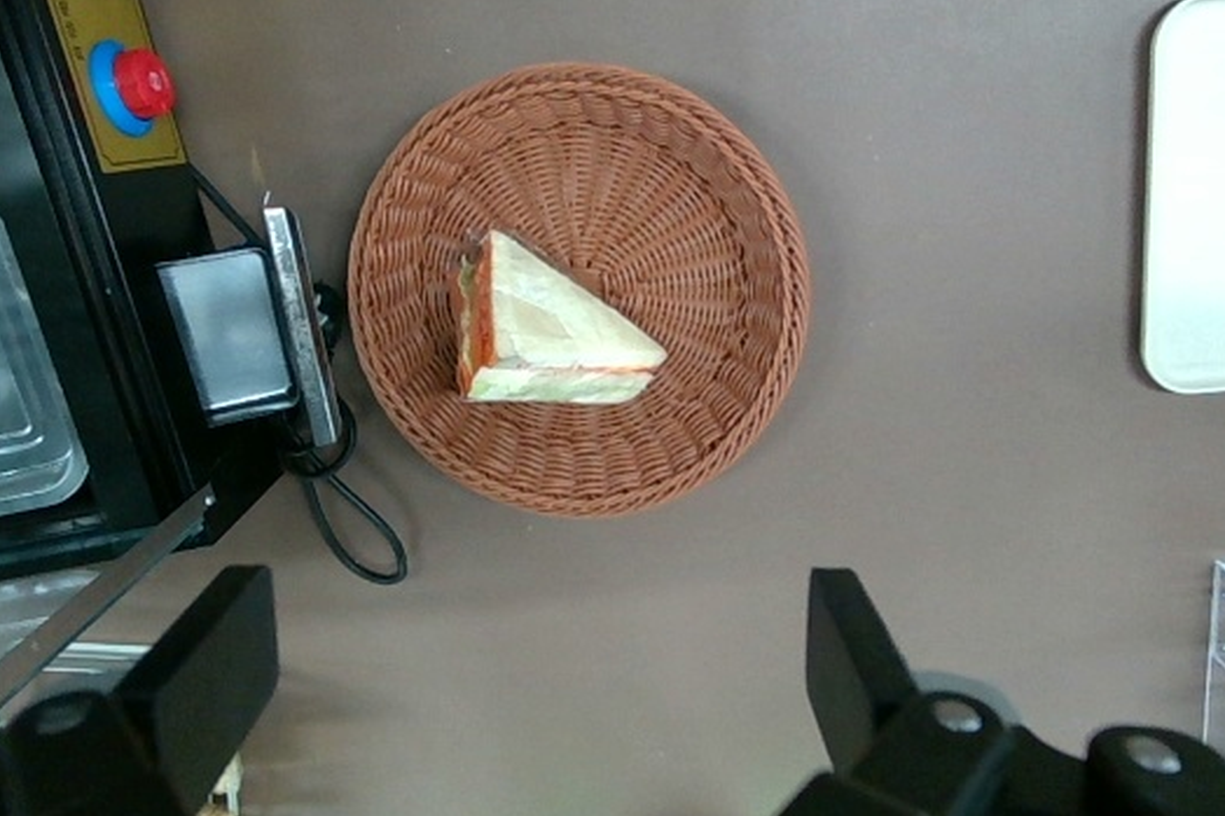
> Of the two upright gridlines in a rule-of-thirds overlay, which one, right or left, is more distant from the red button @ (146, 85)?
right
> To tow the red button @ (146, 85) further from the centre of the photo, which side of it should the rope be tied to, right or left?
left
